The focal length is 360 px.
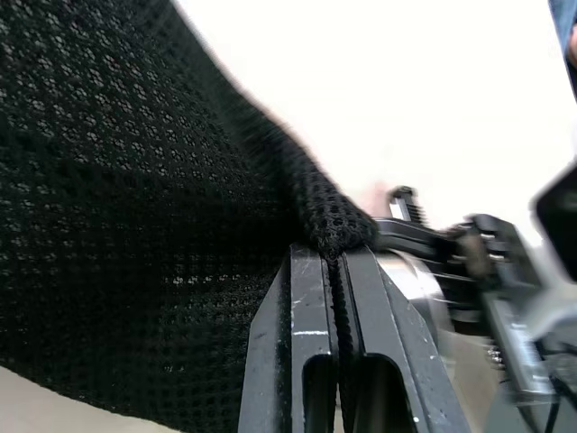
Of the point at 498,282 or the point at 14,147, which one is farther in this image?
the point at 498,282

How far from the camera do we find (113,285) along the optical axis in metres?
0.085

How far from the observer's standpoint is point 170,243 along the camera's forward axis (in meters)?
0.088

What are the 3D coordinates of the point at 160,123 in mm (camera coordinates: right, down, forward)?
(-30, -22, 81)

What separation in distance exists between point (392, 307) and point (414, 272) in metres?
0.093

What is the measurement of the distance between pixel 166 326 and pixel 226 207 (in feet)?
0.116

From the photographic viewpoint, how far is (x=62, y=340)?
3.32 inches

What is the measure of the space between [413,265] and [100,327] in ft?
0.398

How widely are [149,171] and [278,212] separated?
0.034 meters

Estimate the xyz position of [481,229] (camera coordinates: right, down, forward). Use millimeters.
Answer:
(89, 6, 162)

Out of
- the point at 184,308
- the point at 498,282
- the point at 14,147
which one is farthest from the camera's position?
the point at 498,282

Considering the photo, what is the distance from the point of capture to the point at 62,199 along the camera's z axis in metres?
0.071

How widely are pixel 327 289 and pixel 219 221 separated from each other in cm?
3.6

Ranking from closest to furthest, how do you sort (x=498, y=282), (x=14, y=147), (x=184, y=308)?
1. (x=14, y=147)
2. (x=184, y=308)
3. (x=498, y=282)

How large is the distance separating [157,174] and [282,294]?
39 mm

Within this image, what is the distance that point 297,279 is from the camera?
0.068 metres

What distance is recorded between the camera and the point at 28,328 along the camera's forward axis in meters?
0.079

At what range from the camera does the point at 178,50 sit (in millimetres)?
91

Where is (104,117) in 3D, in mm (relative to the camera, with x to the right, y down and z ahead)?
(-39, -21, 75)

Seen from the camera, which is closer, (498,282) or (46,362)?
(46,362)

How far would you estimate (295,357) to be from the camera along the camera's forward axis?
5.5 centimetres

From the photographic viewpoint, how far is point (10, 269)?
0.237 feet

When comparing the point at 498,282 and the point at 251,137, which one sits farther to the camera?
the point at 498,282
